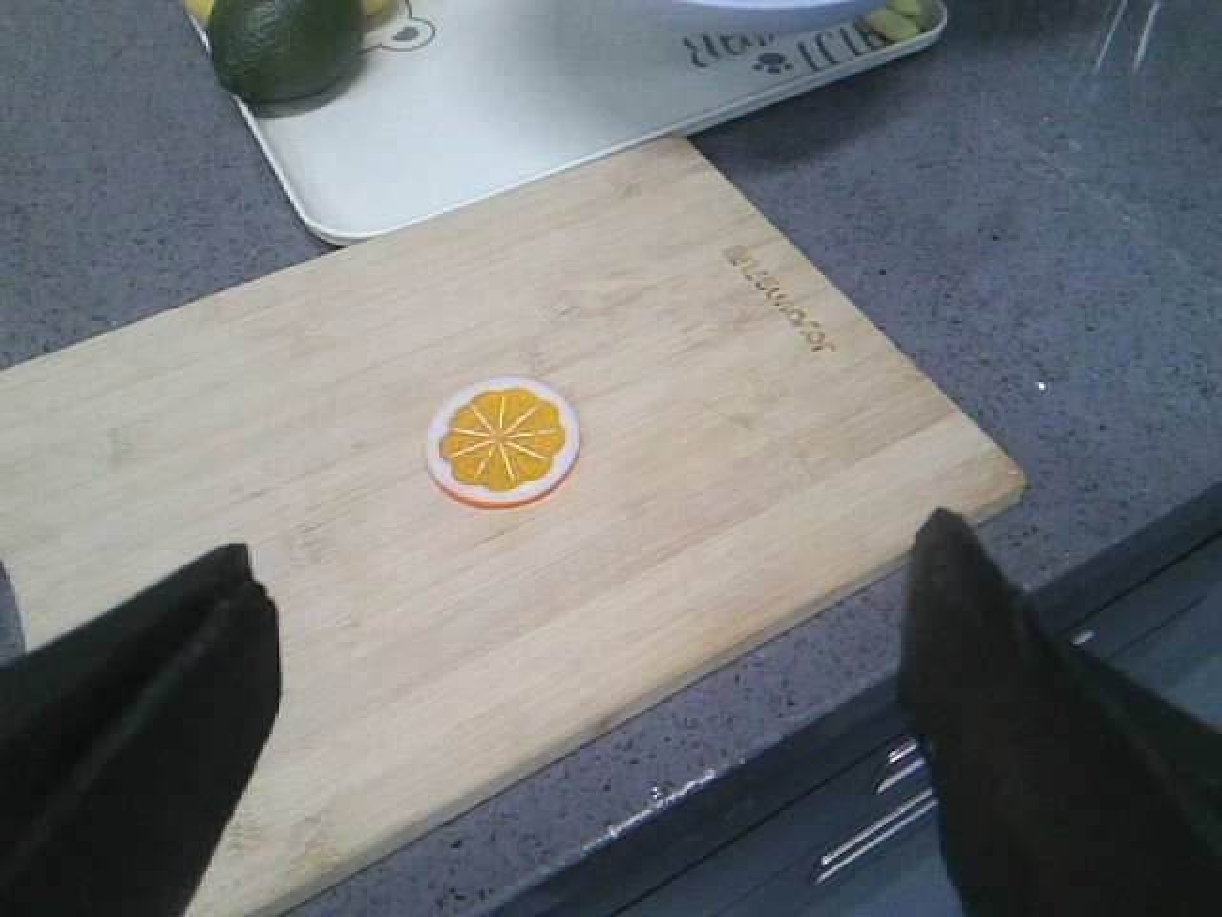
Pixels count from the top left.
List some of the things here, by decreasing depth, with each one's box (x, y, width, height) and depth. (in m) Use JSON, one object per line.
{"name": "white tray", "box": [239, 0, 708, 245], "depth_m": 0.505}
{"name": "green avocado", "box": [206, 0, 159, 103], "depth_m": 0.467}
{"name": "orange slice", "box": [426, 376, 154, 132], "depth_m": 0.345}
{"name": "wooden cutting board", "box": [0, 139, 1022, 776], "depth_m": 0.345}

